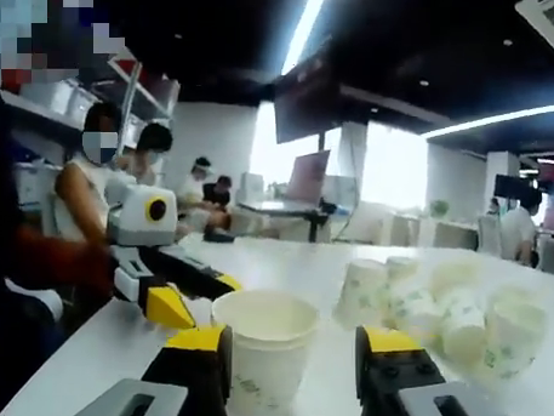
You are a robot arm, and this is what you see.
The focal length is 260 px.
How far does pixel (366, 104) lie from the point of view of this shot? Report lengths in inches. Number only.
176.4
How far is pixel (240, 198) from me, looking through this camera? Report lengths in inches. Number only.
103.1
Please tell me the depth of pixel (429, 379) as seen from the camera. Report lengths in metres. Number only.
0.055
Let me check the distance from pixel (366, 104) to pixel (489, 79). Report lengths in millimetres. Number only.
2502
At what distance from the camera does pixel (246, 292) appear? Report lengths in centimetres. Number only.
18.9
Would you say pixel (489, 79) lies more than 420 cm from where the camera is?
No
